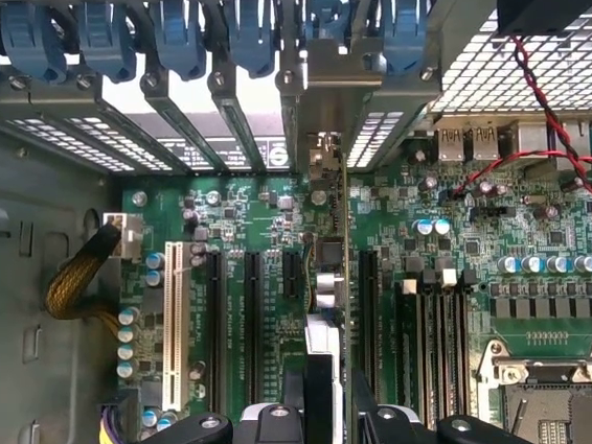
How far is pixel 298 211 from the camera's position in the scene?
22.9 cm

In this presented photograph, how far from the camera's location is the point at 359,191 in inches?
9.02

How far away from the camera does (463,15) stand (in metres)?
0.114

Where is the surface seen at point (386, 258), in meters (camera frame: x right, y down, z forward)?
(0.049, 0.020, 0.225)

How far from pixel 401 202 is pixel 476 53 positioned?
0.100m

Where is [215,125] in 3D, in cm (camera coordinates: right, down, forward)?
(-3.0, -3.6, 15.4)

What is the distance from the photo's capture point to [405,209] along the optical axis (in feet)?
0.747

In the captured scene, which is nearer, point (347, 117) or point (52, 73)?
point (52, 73)

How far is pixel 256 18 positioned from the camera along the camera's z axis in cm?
10.6

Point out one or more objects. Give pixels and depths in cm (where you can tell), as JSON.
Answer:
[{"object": "motherboard", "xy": [543, 252], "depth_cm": 22.4}, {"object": "gpu", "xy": [323, 294]}]

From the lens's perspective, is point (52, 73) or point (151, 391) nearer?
point (52, 73)

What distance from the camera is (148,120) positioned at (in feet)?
0.474

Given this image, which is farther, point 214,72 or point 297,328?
point 297,328

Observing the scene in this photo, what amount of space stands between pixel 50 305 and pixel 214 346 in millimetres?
88

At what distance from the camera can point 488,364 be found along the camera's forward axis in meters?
0.217

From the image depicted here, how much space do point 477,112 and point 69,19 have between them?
6.75 inches

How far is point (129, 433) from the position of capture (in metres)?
0.206

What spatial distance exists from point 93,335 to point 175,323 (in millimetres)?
43
